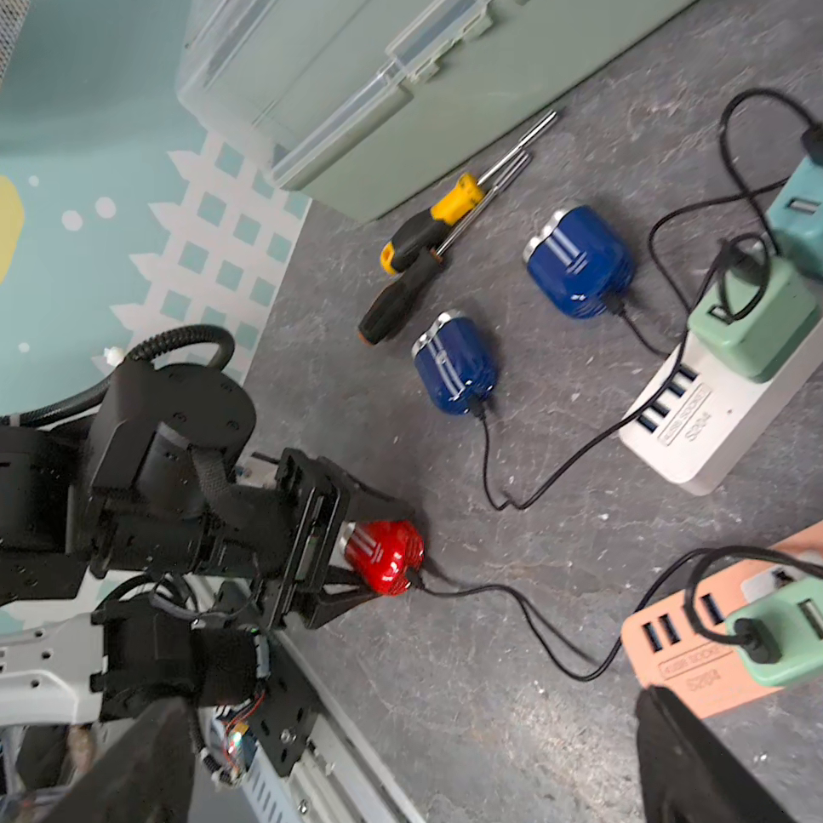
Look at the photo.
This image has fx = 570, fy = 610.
[request] How far to go forward till I'm level with the green adapter @ 751,341, in m?
[reply] 0.171 metres.
[request] How much farther forward along the approach axis is the white power strip than the fingertips, in m?
[reply] 0.193 metres.
[request] Estimate the left/right move needed to align the gripper with the white power strip. Measure in m.
[reply] Right: 0.150 metres.
[request] Which way is the green adapter @ 751,341 from the fingertips, left or right, and how far, in m?
[reply] Right: 0.145 metres.
